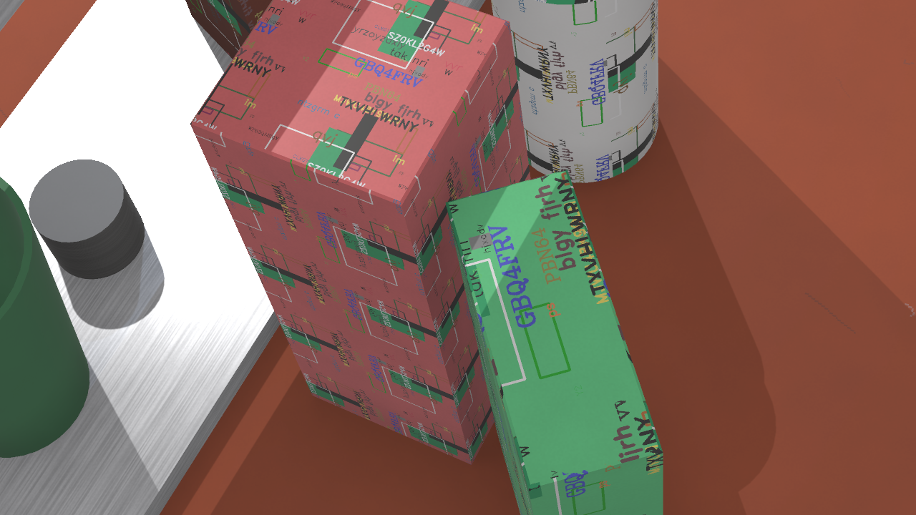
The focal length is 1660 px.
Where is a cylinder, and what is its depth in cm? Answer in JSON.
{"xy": [86, 219], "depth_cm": 66.6}
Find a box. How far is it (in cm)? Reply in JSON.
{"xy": [368, 193], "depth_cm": 47.5}
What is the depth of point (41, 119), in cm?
73.2
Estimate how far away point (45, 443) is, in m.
0.652
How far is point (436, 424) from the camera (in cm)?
62.1
